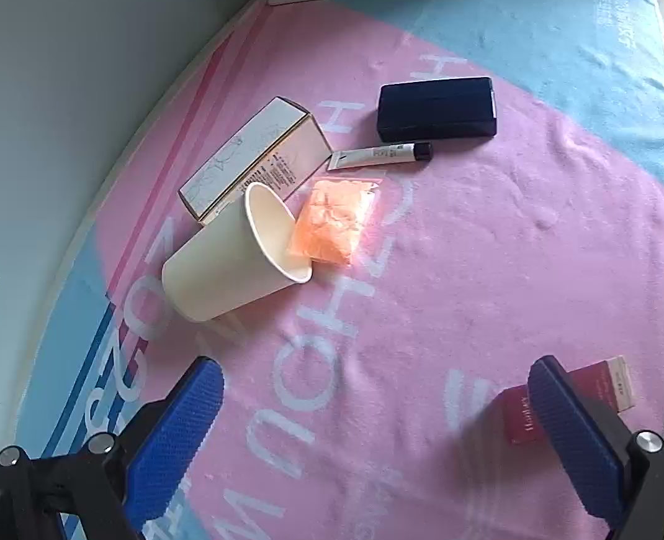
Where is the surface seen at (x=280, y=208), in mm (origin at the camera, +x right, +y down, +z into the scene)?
(-36, -42, 260)

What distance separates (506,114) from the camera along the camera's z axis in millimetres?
250

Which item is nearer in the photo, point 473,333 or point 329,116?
point 473,333

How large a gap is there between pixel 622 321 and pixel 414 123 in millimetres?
190

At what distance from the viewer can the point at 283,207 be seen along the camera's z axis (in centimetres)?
26.2

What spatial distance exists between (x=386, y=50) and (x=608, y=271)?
282 millimetres

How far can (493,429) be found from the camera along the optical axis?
0.586 ft

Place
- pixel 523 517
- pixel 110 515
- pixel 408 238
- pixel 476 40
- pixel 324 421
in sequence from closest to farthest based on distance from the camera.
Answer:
pixel 110 515 < pixel 523 517 < pixel 324 421 < pixel 408 238 < pixel 476 40

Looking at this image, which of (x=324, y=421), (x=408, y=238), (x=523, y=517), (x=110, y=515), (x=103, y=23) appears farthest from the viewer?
(x=103, y=23)

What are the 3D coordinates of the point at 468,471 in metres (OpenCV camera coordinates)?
(0.070, 0.109, 0.175)

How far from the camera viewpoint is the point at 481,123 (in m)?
0.236

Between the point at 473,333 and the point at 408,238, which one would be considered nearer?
the point at 473,333

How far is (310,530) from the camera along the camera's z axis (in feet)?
0.622

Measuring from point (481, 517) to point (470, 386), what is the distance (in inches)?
3.00

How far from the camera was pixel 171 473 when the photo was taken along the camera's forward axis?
0.250 ft

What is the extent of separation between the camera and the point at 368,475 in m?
0.193

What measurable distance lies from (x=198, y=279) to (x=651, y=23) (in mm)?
497

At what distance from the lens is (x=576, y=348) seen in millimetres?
177

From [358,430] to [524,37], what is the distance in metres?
0.357

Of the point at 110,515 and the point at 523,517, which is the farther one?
the point at 523,517

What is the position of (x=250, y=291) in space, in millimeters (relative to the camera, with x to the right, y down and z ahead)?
(-48, 13, 220)

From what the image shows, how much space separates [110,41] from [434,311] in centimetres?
50.0

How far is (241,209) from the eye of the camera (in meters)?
0.209
